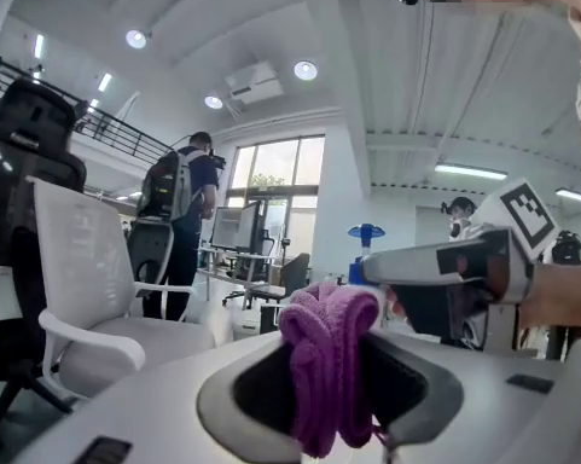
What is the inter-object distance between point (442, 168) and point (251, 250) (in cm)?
269.9

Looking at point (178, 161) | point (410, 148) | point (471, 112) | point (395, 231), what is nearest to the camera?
point (178, 161)

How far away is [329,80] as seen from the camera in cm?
374.5

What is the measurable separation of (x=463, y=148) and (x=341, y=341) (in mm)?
3163

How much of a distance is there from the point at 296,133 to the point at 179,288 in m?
5.372

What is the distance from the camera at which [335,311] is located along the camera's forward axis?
80 millimetres

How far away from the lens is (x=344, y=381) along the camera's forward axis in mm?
69

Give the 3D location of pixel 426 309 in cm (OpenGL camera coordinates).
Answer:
(13.2, -7.7, -14.0)

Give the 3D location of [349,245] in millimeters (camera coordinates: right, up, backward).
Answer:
(1355, -317, -4037)

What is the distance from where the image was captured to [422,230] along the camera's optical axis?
345.2 centimetres

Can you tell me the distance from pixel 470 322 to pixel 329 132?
5302 mm

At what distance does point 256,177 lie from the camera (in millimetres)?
5596

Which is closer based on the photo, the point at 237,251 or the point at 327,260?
the point at 237,251

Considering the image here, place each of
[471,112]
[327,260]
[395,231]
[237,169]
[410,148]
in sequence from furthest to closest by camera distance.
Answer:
[237,169]
[327,260]
[395,231]
[410,148]
[471,112]

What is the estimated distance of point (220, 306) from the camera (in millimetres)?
2250

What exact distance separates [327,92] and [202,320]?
5.448m

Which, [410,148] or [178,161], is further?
[410,148]

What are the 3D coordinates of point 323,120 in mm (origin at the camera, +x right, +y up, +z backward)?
(786, 3002, -4432)

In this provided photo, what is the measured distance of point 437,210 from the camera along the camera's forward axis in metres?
3.349

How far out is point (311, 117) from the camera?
438.9cm

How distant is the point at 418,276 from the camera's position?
114 mm

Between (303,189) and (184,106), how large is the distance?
4415 mm

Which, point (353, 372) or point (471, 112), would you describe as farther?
point (471, 112)
